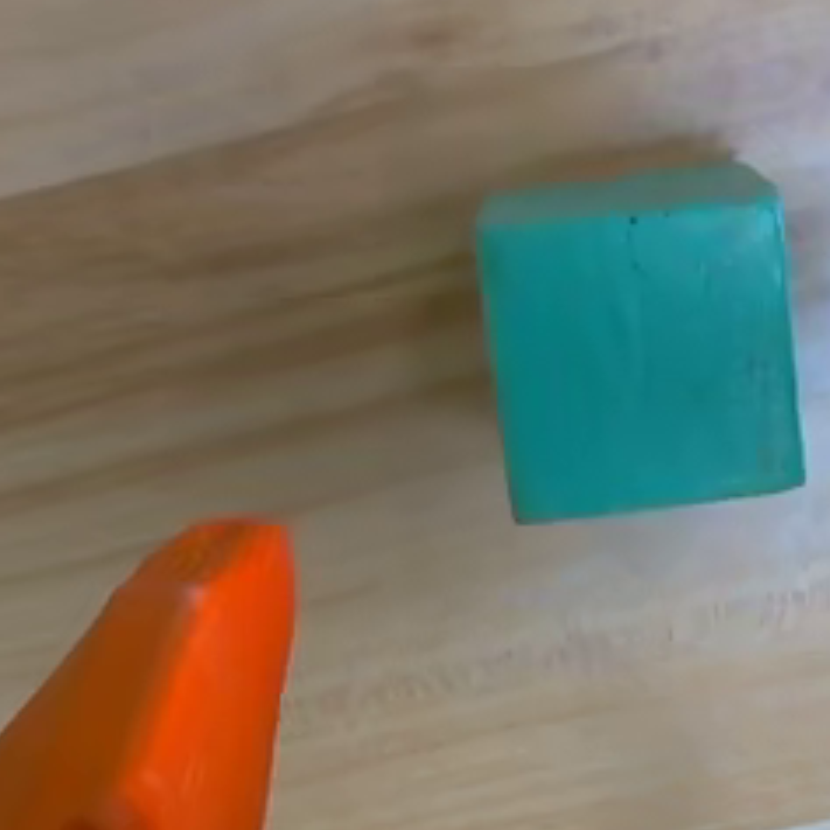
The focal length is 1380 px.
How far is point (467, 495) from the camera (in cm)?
22.9
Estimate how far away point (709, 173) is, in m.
0.198
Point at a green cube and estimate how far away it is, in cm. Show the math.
Pixel: (639, 341)
Opposite edges: (491, 358), (794, 325)
Apparent size = sqrt((794 - 491)^2 + (358 - 325)^2) = 305 px
Physical size: about 4.0 cm
Distance = focal length * physical size / apparent size = 1380 * 4.0 / 305 = 18.1 cm
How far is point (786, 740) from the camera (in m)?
0.246
